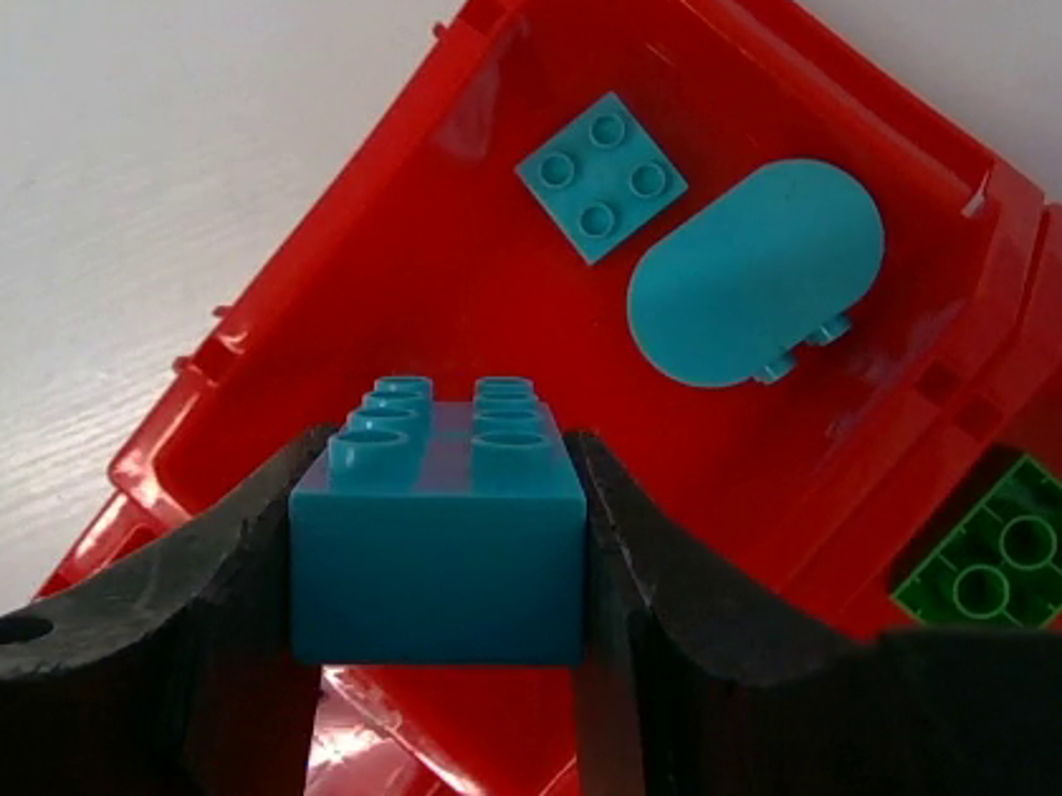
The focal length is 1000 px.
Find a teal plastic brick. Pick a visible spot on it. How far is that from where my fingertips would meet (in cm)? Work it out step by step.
Where the fingertips would meet: at (450, 454), depth ≈ 14.9 cm
Teal plastic brick: at (433, 549), depth ≈ 11.0 cm
Ahead = object depth − fingertip depth = 11.0 − 14.9 = -3.9 cm
Right of the fingertips ≈ 0.0 cm
Down from the fingertips ≈ 0.6 cm
Total distance = √(ahead² + right² + down²) = √((-3.9)² + 0.0² + 0.6²) = 3.9 cm
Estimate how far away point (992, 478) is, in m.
0.235
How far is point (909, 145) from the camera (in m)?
0.219
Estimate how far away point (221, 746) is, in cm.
8.5
